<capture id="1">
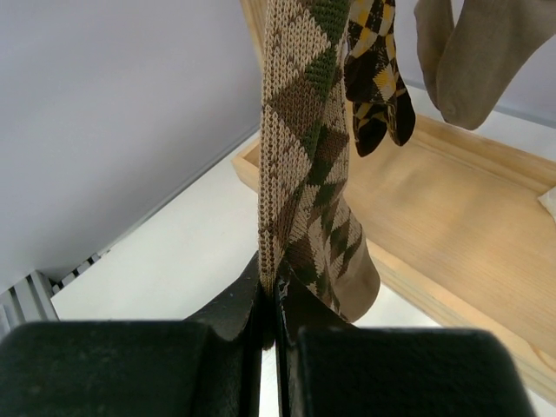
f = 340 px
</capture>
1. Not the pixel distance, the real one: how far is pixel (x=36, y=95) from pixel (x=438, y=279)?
About 0.574 metres, straight-line.
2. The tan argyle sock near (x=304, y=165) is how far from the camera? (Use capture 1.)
It's about 0.109 metres away.
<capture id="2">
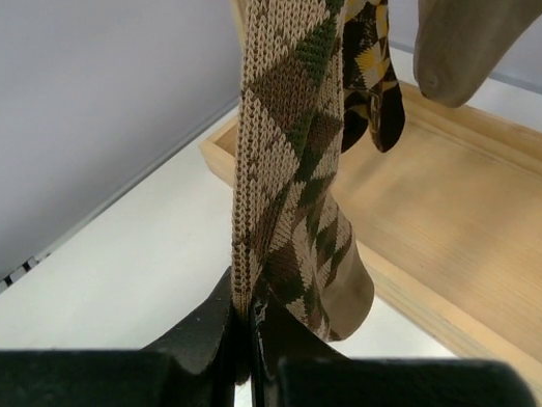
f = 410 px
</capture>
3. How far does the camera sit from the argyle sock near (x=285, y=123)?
Its depth is about 0.105 metres.
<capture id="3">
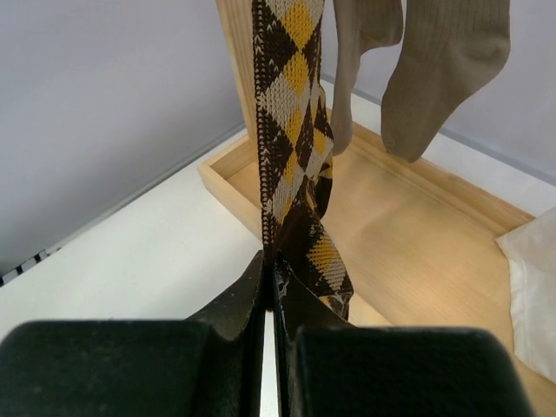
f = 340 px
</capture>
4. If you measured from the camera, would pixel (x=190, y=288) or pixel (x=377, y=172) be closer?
Going with pixel (x=190, y=288).
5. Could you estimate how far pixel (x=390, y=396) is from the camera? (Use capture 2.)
It's 0.032 metres away.
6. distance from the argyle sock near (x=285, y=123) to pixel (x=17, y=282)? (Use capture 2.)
0.552 metres
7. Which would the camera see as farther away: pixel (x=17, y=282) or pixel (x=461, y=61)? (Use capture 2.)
Pixel (x=17, y=282) is deeper.
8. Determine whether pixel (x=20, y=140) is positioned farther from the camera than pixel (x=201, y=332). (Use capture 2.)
yep
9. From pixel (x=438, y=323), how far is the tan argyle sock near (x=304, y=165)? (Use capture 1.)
Roughly 0.343 metres.
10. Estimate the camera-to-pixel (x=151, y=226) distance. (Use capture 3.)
It's 0.535 metres away.
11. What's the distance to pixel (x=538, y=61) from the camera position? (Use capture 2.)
About 0.546 metres.
